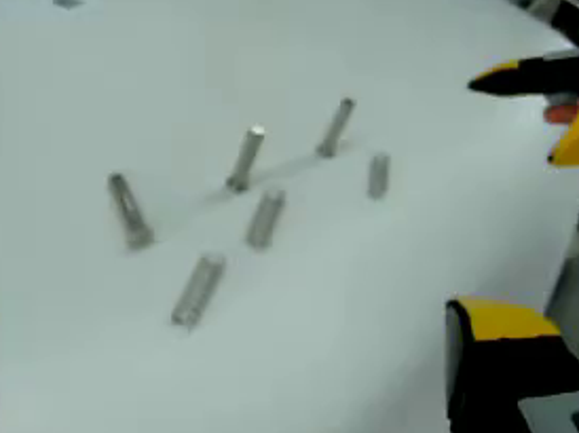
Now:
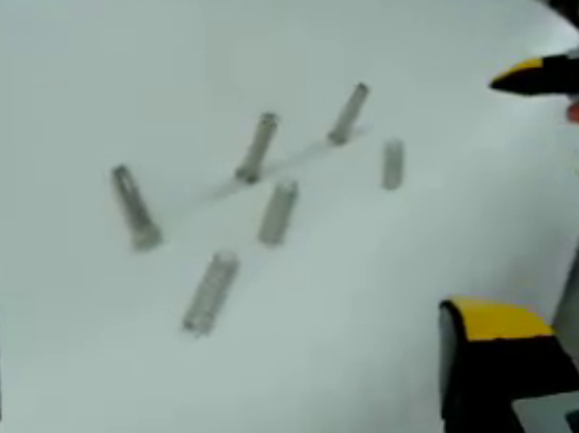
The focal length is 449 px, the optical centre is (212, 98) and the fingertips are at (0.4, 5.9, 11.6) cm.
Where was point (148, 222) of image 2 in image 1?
[142, 225]
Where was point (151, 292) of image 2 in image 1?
[143, 292]
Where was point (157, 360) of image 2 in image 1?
[149, 358]
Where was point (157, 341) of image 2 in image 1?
[150, 340]
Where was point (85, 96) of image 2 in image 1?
[85, 109]
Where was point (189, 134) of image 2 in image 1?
[182, 145]
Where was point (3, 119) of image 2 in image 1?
[7, 130]
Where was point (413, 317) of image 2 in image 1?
[409, 318]
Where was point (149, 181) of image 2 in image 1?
[143, 187]
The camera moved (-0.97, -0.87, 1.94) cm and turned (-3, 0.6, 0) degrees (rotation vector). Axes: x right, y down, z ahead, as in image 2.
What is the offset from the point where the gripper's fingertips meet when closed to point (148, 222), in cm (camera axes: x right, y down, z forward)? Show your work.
Match in image 1: (142, 225)
Lens distortion: small
With the camera's turn undone = (142, 225) rotated by (3, -0.6, 0) degrees = (138, 200)
Disparity in y = 200 − 222 = -22 px
Pixels from centre = 200 − 98 = 102 px
Depth = (focal length × move down − pixels from centre × move ahead) ÷ disparity = (449 × (-0.87) − 102 × 1.94) ÷ (-22) = (-390.63 − 197.88) ÷ (-22) = -588.51 ÷ (-22) = 26.8 cm
Right of the camera ≈ -3.9 cm
Down from the camera ≈ 7.7 cm
From the fingertips = (right, down, depth) − fingertips = (-3.9, 7.7, 26.8) − (0.4, 5.9, 11.6) = (-4.3, 1.8, 15.2) cm
Would the fingertips close on that exact spot? no
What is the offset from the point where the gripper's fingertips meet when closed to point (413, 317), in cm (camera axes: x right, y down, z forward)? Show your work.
Match in image 1: (409, 318)
Lens distortion: too large to triangulate
Depth ≈ 25.2 cm
Right of the camera ≈ 13.4 cm
Down from the camera ≈ 14.6 cm
From the fingertips = (right, down, depth) − fingertips = (13.4, 14.6, 25.2) − (0.4, 5.9, 11.6) = (13.0, 8.7, 13.6) cm
Would the fingertips close on that exact spot? no
